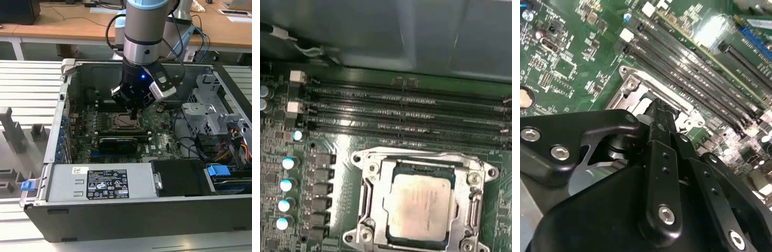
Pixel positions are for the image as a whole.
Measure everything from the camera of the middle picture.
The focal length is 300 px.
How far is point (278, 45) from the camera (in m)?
0.183
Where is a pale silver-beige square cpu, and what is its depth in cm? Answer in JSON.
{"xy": [418, 208], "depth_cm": 20.0}
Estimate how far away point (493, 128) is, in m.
0.204
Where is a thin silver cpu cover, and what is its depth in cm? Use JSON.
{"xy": [473, 215], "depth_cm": 20.2}
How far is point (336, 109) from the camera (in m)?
0.206
